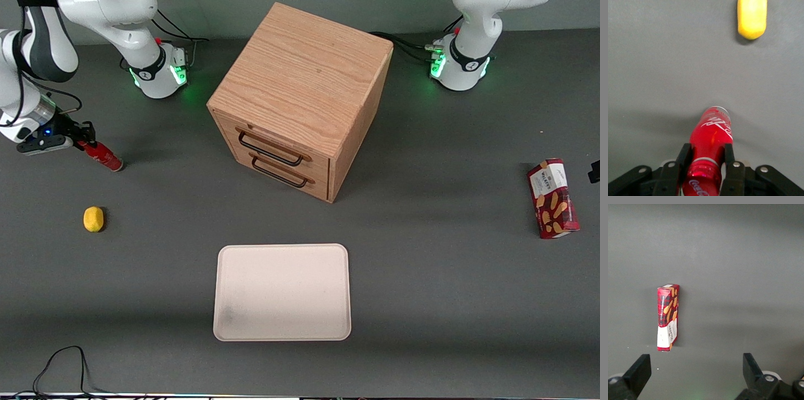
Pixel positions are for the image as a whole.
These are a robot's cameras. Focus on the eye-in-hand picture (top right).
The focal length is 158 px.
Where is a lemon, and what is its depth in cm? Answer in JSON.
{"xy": [751, 18], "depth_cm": 24.1}
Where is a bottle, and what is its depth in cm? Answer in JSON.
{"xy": [711, 140], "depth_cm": 14.9}
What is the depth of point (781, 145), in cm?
31.8
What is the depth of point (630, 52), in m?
0.29
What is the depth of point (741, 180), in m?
0.09
